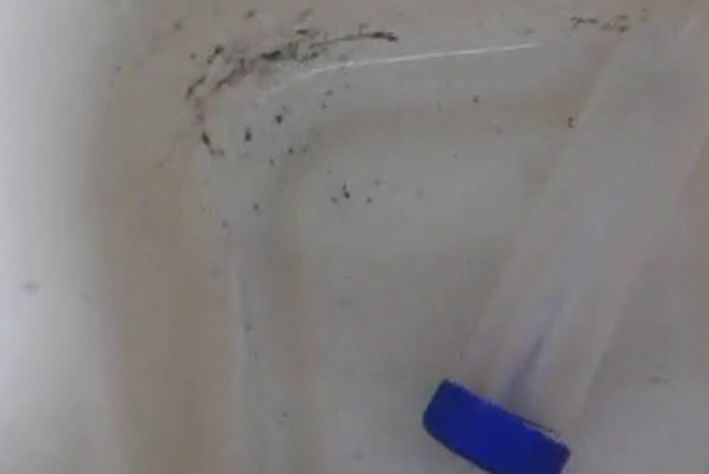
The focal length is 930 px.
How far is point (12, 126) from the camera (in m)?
0.156
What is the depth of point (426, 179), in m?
0.236
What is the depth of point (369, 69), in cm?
23.6
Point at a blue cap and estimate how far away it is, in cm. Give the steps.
Pixel: (500, 442)
Opposite edges: (428, 405), (559, 473)
Size in the image = sqrt((559 - 428)^2 + (473 - 405)^2) = 148 px
True size ≈ 3.3 cm
Depth = focal length * true size / size in the image = 930 * 3.3 / 148 = 20.7 cm
